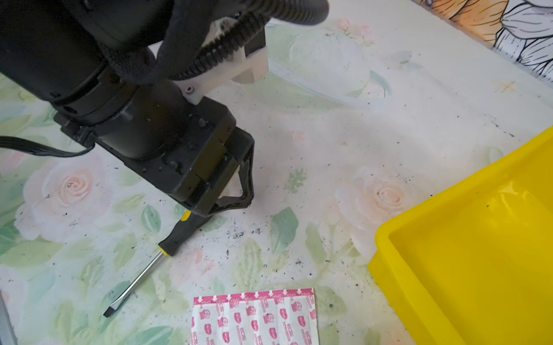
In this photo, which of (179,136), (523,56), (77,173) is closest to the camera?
(179,136)

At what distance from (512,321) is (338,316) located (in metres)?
0.16

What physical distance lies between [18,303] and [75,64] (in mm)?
258

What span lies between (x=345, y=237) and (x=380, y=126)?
0.15m

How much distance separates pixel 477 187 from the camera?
0.25 meters

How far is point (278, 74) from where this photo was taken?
1.404 feet

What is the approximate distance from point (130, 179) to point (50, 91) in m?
0.21

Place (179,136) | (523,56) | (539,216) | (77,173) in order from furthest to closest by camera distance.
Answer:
1. (523,56)
2. (77,173)
3. (539,216)
4. (179,136)

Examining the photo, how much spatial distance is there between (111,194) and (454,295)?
1.230 feet

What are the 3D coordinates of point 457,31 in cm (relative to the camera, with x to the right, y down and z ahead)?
(28.9, -20.6, 47.0)

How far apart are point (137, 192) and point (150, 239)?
59 millimetres

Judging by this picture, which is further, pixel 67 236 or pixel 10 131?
pixel 10 131

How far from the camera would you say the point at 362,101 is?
1.287ft

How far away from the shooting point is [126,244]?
0.978 ft

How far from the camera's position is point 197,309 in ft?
0.85

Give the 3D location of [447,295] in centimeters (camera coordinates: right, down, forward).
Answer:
(16.5, 11.1, 25.1)

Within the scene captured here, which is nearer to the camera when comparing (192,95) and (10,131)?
(192,95)

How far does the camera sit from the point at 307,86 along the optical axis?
1.352 feet

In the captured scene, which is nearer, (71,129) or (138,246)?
(71,129)

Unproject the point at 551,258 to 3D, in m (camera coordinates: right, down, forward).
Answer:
(0.281, 0.082, 0.265)

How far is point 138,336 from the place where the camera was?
0.25 metres

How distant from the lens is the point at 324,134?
1.199ft

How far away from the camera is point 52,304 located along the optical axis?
26.9 cm
